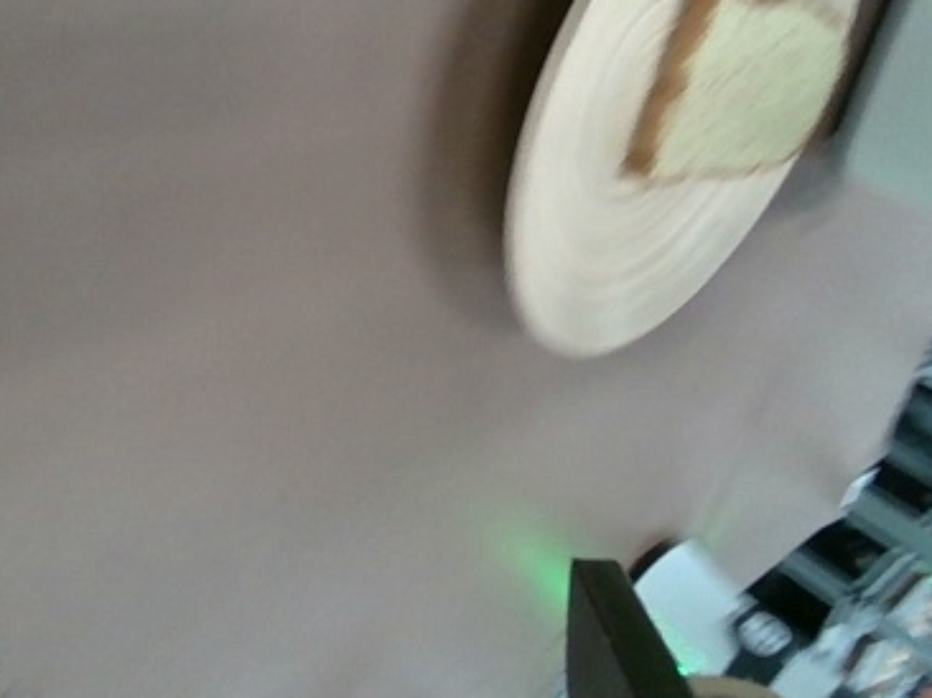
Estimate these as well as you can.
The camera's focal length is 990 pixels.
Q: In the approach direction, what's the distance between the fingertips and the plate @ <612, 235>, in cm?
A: 41.3cm in the pointing direction.
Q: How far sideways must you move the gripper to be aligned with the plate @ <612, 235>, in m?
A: Around 0.168m right.
